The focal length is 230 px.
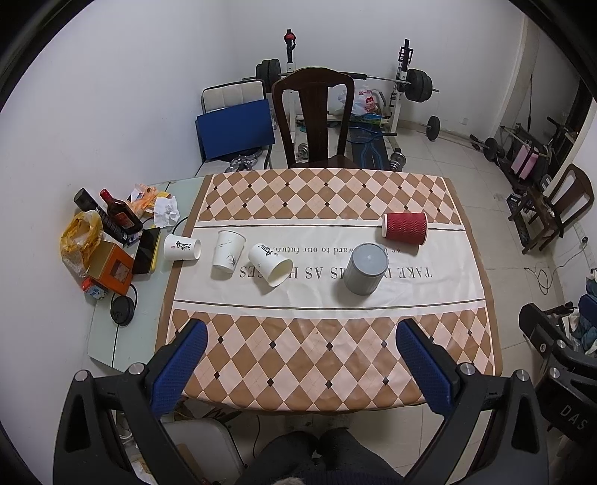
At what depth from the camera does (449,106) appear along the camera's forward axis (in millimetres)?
1863

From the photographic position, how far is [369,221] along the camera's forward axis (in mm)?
633

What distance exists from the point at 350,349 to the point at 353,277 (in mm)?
160

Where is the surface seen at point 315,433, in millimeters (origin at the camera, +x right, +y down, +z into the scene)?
(74, 892, 865)

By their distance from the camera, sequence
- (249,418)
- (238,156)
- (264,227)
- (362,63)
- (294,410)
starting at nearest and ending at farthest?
(294,410) < (264,227) < (249,418) < (238,156) < (362,63)

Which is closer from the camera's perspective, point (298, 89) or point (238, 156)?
point (298, 89)

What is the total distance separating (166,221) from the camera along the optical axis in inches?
26.32

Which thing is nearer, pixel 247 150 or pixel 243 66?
pixel 247 150

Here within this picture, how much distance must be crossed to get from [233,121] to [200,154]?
30.6 centimetres

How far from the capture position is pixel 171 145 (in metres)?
0.950

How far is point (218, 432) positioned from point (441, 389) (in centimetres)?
86.7

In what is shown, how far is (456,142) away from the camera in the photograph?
215.1 centimetres

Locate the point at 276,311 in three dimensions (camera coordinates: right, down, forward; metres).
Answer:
(-0.055, 0.138, 0.519)

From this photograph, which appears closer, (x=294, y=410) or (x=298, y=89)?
(x=294, y=410)

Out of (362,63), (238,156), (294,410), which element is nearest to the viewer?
(294,410)

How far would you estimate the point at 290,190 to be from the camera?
70.6cm

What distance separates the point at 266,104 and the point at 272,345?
129.7 centimetres

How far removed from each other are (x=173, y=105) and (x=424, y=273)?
1316 mm

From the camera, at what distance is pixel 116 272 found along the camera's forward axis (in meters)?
0.507

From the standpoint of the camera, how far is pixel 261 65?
1.442m

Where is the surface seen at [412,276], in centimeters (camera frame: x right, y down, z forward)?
(29.0, 6.4, 54.1)

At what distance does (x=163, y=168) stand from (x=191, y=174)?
0.299 m

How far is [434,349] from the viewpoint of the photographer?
3.15 inches
